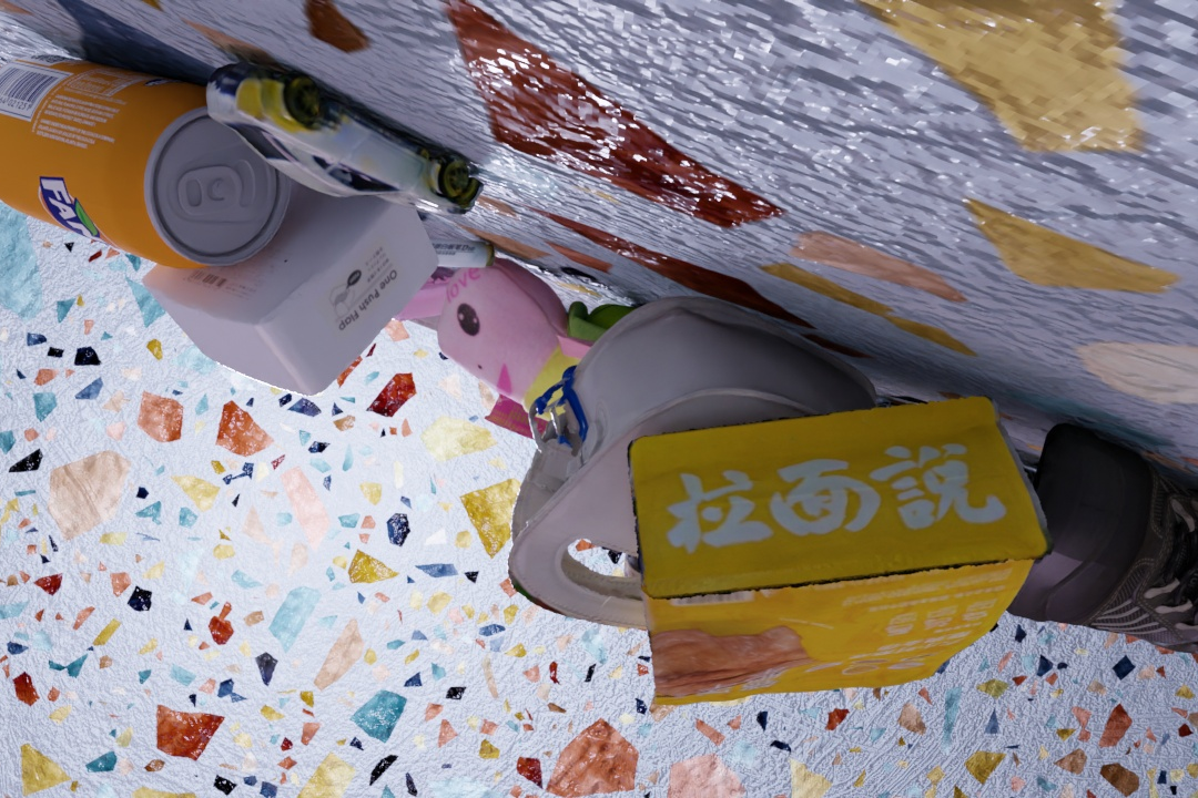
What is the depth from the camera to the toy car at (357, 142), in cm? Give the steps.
Edges: (209, 79), (464, 213)
Actual span across the view ≈ 10.9 cm
Span in pixels = √((464 - 209)² + (213 - 79)²) = 288 px
Focal length ≈ 1020 px
Distance from the camera = focal length × actual span / span in pixels = 1020 × 10.9 / 288 = 38.6 cm
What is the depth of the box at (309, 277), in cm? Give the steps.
Edges: (212, 359), (382, 199)
Actual span across the view ≈ 11.5 cm
Span in pixels = √((382 - 212)² + (359 - 199)²) = 233 px
Distance from the camera = focal length × actual span / span in pixels = 1020 × 11.5 / 233 = 50.3 cm
